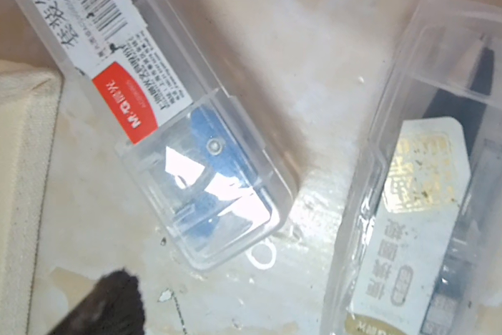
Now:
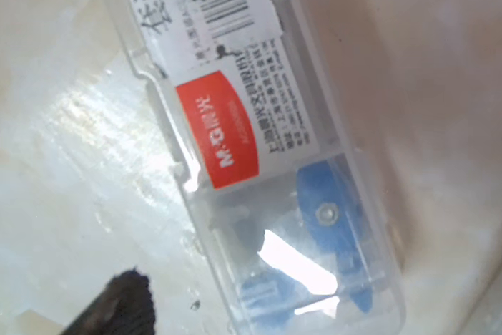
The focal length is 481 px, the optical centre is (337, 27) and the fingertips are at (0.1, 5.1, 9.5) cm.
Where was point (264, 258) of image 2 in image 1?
[182, 188]
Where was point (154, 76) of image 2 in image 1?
[77, 75]
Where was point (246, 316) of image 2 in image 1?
[178, 232]
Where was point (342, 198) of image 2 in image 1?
[220, 132]
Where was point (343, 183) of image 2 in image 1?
[217, 121]
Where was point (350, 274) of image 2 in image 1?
[244, 188]
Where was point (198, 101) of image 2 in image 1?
[107, 85]
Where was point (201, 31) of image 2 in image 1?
[97, 37]
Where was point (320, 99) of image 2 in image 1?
[185, 65]
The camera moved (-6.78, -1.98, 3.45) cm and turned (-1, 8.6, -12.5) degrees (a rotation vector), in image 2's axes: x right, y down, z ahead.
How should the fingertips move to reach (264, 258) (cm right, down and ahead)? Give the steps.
Same point in image 1: (182, 188)
Lens distortion: small
With the camera's turn undone = (182, 188) rotated by (1, -8.6, 12.5) degrees = (66, 142)
Parallax in x = 66 - 264 = -198 px
Pixels from centre = 66 - 337 = -271 px
Depth = (focal length * move right - pixels from centre * move ahead) / parallax = (481 * (-6.78) - (-271) * 3.45) / (-198) = (-3261.18 - (-934.95)) / (-198) = -2326.23 / (-198) = 11.7 cm
Right of the camera: about -1.8 cm
Down from the camera: about 5.3 cm
Offset = (right, down, depth) - fingertips = (-1.8, 5.3, 11.7) - (0.1, 5.1, 9.5) = (-1.9, 0.2, 2.2) cm
If I closed now, would that point be between the fingertips? no
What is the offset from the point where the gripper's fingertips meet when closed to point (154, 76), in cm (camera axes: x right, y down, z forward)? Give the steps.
Same point in image 1: (77, 75)
Lens distortion: small
With the camera's turn undone = (77, 75) rotated by (1, -8.6, 12.5) degrees = (-29, -1)
Parallax in x = -29 - 154 = -183 px
Pixels from centre = -29 - 337 = -366 px
Depth = (focal length * move right - pixels from centre * move ahead) / parallax = (481 * (-6.78) - (-366) * 3.45) / (-183) = (-3261.18 - (-1262.7)) / (-183) = -1998.48 / (-183) = 10.9 cm
Right of the camera = (x - centre x) * depth / focal length = (154 - 337) * 10.9 / 481 = -4.1 cm
Down from the camera = (y - centre y) * depth / focal length = (76 - 27) * 10.9 / 481 = 1.1 cm
Offset = (right, down, depth) - fingertips = (-4.1, 1.1, 10.9) - (0.1, 5.1, 9.5) = (-4.2, -4.0, 1.4) cm
If I closed now, would that point be between the fingertips? no
